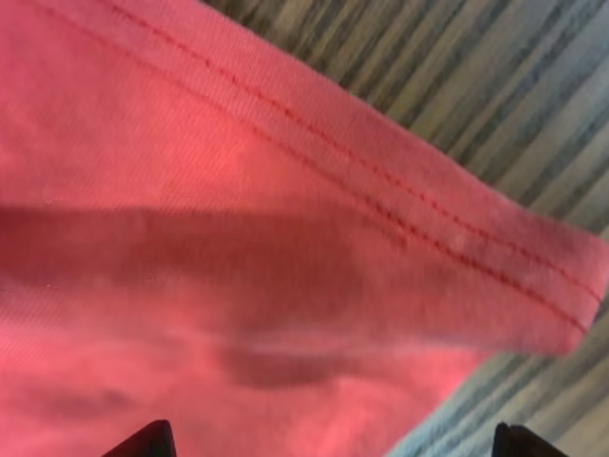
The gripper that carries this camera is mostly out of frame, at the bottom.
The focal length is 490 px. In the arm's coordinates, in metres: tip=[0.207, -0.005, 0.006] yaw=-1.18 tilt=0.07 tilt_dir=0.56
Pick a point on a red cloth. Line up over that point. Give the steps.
Red cloth: at (181, 247)
Going straight down, the gripper lands at: (345, 389)
Gap right in the image ≈ -0.033 m
Gap up in the image ≈ 0.035 m
Image right, in the arm's axes = (cos(yaw), sin(yaw)) = (cos(-1.18), sin(-1.18)) = (0.381, -0.925)
Image up, in the arm's axes = (-sin(yaw), cos(yaw)) = (0.925, 0.381)
Move = gap right × image right + gap up × image up = -0.033 × (0.381, -0.925) + 0.035 × (0.925, 0.381) = (0.020, 0.044) m
New position = tip + move = (0.207, -0.005) + (0.020, 0.044) = (0.227, 0.039) m
Distance to move = √(0.020² + 0.044²) = 0.048 m
Lined up to begin with (within 0.02 m)? 0.048 ≥ 0.02, so no
